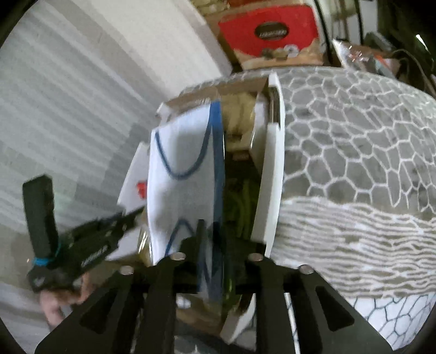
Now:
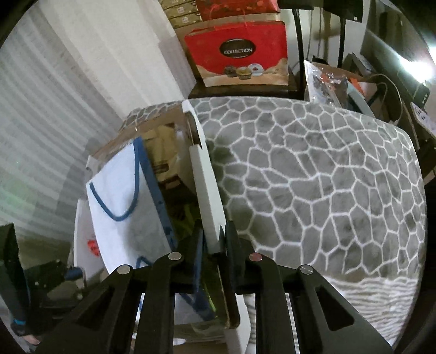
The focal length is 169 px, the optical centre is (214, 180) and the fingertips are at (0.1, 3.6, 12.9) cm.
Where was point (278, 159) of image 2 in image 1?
[351, 115]
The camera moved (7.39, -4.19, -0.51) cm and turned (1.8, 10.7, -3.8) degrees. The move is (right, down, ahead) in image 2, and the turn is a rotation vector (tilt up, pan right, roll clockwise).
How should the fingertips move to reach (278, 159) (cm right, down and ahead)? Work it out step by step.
Match in image 1: (351, 115)
Lens distortion: too large to triangulate
Depth by eye ≈ 18.7 cm
Right of the camera ≈ 7.6 cm
Down from the camera ≈ -2.5 cm
Offset = (right, down, depth) - fingertips = (7.6, -2.5, 18.7) - (0.1, 3.6, 12.9) = (7.5, -6.1, 5.8) cm
Between the fingers? no
